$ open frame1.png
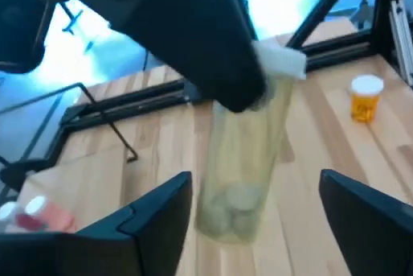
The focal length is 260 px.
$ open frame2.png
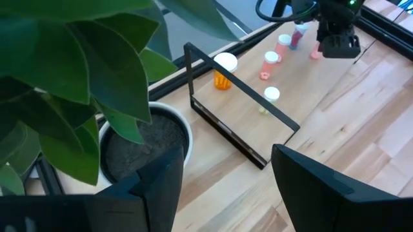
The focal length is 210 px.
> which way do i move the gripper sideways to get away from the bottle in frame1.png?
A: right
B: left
A
